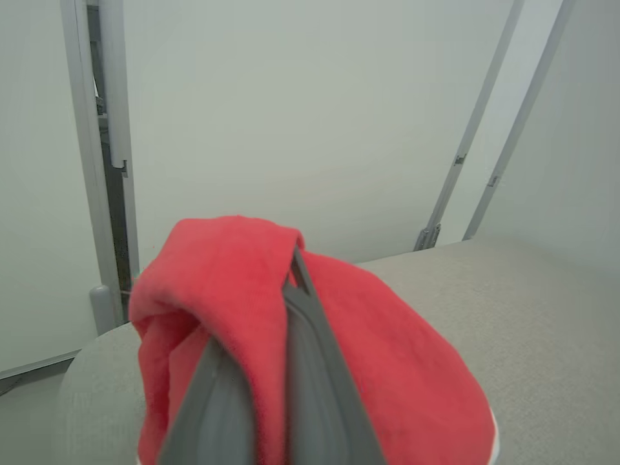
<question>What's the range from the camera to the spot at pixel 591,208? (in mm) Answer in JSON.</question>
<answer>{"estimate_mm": 859}</answer>
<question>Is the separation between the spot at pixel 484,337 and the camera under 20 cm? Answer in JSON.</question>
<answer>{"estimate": false}</answer>
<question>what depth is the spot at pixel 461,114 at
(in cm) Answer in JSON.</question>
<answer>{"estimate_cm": 99.6}</answer>
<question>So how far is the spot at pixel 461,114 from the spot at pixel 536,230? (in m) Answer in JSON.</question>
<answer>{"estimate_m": 0.410}</answer>
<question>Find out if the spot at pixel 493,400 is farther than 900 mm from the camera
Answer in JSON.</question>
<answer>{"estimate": false}</answer>
